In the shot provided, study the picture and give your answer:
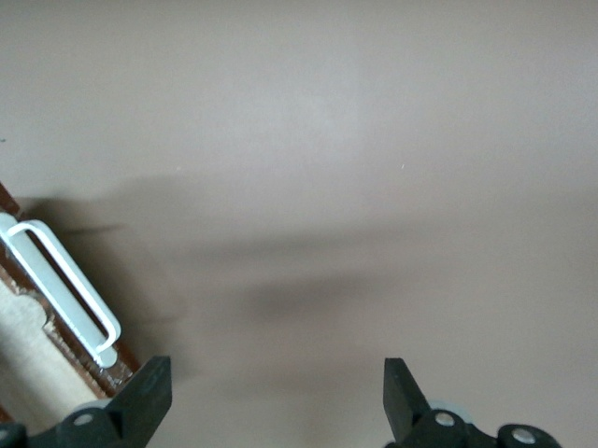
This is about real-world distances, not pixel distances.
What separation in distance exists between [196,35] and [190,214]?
25.7cm

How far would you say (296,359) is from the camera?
0.607 metres

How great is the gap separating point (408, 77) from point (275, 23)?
203 millimetres

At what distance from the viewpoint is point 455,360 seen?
60.6 centimetres

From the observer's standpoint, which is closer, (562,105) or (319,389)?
(562,105)

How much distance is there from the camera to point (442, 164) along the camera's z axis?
541mm

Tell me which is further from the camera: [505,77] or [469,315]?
[469,315]

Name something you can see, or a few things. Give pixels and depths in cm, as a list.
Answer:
- white bar handle (61, 290): 46.4 cm

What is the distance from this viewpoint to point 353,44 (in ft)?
1.668

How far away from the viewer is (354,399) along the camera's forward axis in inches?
24.49

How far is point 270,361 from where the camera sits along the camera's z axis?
608mm

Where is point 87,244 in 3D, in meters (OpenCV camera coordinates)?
(-0.339, 0.024, 0.570)

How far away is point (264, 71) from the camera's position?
51.6 centimetres

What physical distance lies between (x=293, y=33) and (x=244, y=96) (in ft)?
0.366

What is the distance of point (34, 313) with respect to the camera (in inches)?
17.57

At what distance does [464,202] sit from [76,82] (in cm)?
60.1

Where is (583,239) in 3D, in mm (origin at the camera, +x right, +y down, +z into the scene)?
(440, 16, 562)
